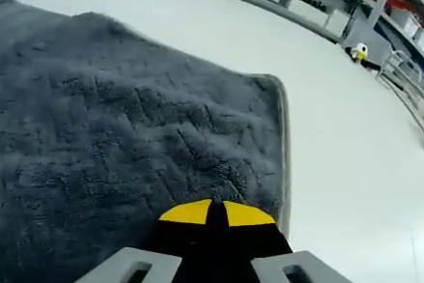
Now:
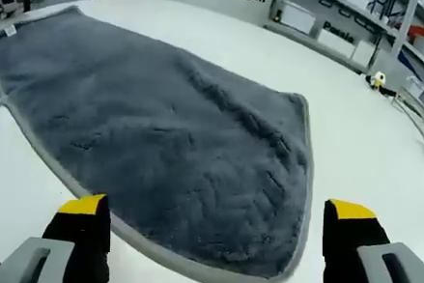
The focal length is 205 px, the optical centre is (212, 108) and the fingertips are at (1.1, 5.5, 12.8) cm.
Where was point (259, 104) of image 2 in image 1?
[215, 96]
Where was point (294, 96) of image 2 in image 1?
[265, 79]
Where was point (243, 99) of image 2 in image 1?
[193, 92]
